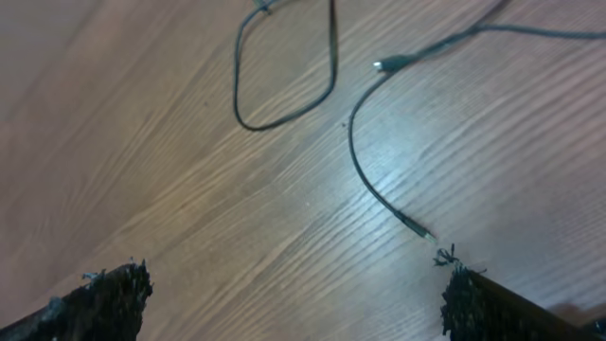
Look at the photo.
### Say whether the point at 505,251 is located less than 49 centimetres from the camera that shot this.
yes

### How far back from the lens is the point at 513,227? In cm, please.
Around 28.8 centimetres.

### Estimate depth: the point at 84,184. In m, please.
About 0.536 metres.

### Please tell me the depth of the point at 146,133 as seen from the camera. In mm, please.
Looks like 483 millimetres.

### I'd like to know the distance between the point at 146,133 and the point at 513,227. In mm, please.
Approximately 499 millimetres.

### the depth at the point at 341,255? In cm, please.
That's 35.2 centimetres.

